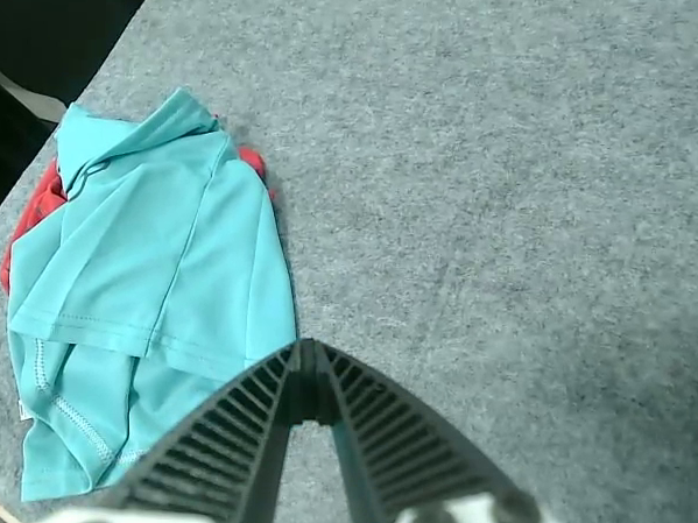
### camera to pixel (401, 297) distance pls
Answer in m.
0.313 m

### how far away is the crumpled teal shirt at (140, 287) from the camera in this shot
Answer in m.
0.325 m

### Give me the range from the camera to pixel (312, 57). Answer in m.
0.418 m

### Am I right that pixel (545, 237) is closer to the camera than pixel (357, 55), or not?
yes

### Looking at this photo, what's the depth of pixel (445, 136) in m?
0.353 m

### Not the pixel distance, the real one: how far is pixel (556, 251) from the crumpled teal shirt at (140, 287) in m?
0.249 m

